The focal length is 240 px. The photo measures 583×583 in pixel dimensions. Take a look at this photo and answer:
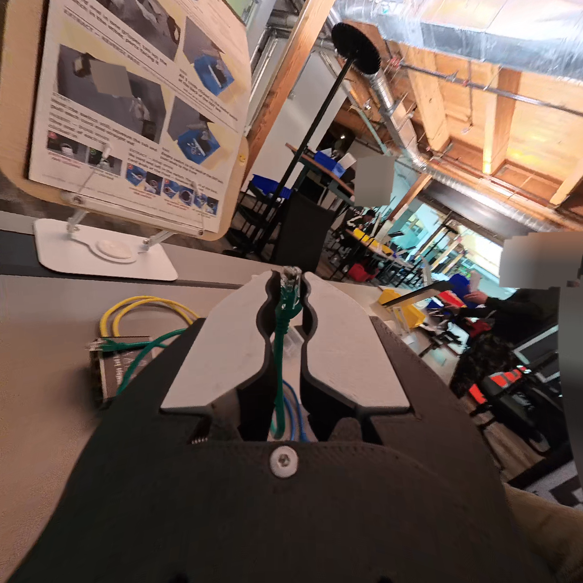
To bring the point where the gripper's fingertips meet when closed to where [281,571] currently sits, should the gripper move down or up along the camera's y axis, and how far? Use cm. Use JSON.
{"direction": "down", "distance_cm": 5.2}

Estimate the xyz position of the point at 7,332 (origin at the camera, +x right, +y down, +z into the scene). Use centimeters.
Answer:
(-34.3, 4.9, 29.5)

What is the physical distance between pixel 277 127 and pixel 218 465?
5897 mm

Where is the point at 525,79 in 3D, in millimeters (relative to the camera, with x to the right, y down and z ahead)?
(2950, -2674, 3088)

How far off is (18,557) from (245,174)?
3.362 meters

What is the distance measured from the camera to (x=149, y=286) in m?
0.494

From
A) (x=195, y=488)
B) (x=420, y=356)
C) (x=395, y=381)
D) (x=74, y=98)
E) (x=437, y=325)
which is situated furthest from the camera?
(x=437, y=325)

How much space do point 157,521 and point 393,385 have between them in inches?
2.37

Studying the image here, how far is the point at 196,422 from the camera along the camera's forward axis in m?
0.061

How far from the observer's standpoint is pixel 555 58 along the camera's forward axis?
1.696m

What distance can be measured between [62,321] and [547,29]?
2.996 metres

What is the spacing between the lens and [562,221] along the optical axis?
440.3 cm

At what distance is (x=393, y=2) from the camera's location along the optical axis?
2140 mm

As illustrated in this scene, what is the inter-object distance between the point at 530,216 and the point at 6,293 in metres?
6.638

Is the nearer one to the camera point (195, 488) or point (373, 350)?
point (195, 488)

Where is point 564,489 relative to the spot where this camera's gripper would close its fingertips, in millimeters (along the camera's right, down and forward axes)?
(607, 450, 400)

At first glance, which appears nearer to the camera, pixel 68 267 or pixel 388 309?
pixel 68 267

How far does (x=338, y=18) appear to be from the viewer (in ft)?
9.176

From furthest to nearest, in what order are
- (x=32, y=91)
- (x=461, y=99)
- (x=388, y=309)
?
1. (x=461, y=99)
2. (x=388, y=309)
3. (x=32, y=91)

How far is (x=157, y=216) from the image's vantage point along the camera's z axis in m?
0.430

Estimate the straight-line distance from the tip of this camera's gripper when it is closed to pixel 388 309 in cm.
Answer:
164.0

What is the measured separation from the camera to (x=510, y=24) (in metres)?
1.760

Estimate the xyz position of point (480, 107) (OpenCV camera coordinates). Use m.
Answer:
(3.111, -3.021, 4.026)

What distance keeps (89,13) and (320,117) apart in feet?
6.281

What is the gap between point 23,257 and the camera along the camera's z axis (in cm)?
38.5

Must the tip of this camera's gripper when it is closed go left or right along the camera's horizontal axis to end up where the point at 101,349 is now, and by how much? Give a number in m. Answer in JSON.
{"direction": "left", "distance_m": 0.226}
